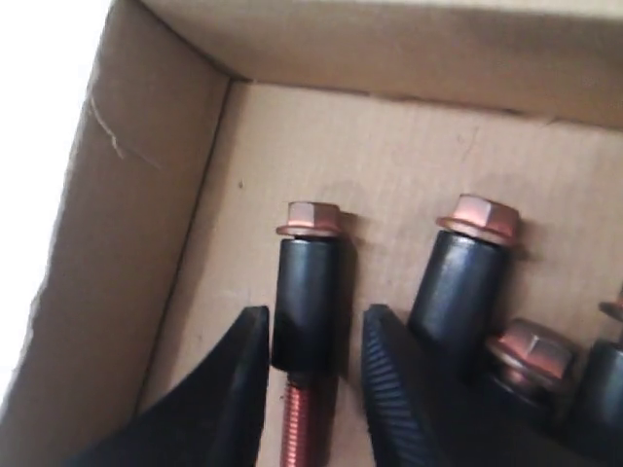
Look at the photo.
Q: In comparison to the copper-coloured bolt at pixel (479, 218), how is the open-topped cardboard box at pixel (232, 109) placed relative to the camera: closer or farther?
A: farther
Q: Which horizontal direction in the frame leads the copper bolt at pixel (310, 219) to the copper-coloured bolt at pixel (479, 218)?
A: right
Q: Please say whether the copper-coloured bolt at pixel (479, 218) appears left or right of the open-topped cardboard box at pixel (232, 109) in the photo.
A: right
